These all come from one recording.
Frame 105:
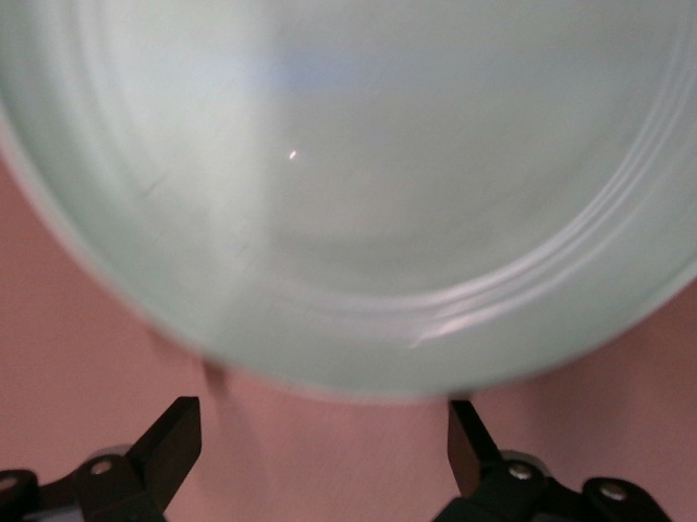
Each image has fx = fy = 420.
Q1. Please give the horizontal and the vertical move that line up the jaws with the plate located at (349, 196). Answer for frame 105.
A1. Roughly 0.9 centimetres right and 8.6 centimetres up.

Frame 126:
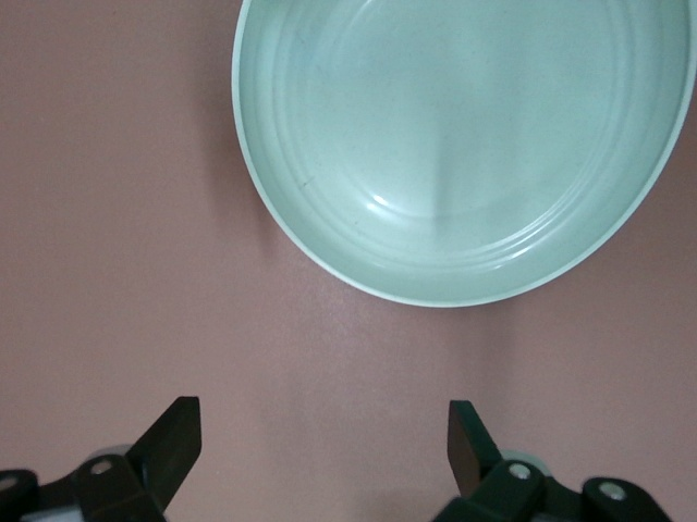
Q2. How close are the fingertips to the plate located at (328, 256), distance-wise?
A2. The gap is 8.6 centimetres.

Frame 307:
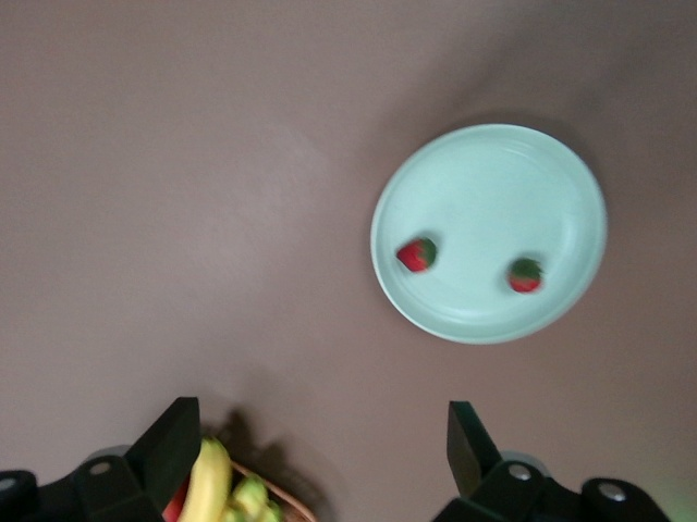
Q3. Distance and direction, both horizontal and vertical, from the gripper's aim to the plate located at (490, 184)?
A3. 13.3 centimetres right and 11.6 centimetres up, roughly.

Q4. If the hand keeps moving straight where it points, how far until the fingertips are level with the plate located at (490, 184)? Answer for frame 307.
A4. About 22.0 centimetres.

